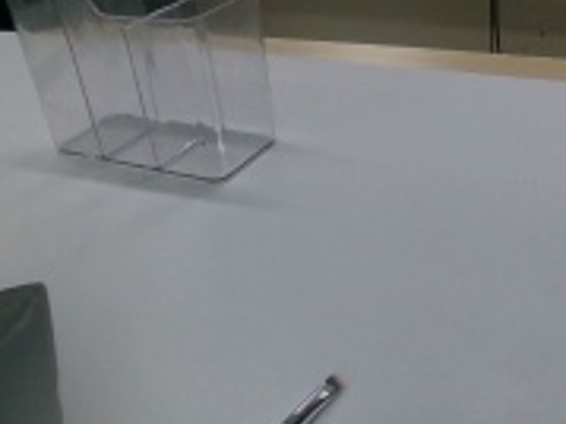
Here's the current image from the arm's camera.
does the camera sit more than 100 inches from the spot at [387, 30]
(yes/no)
Answer: No.
How much larger is the depth of the spot at [352, 235] than that of the spot at [93, 368] (inches)? Tell me briefly.
Answer: 2.1 inches more distance.
Which of the spot at [384, 185] and the spot at [169, 387] is at the greater distance from the camera? Answer in a sentence.
Answer: The spot at [384, 185] is the more distant one.
Distance of the spot at [441, 286] from the lens (inches)? Answer in a sentence.
Answer: Its depth is about 10.5 inches.
Are the camera and the spot at [93, 166] more than 7 inches apart? (yes/no)
Answer: Yes.
distance from the spot at [384, 185] to the spot at [169, 387] (inches)? Tell me briefly.
Answer: 6.2 inches or so.
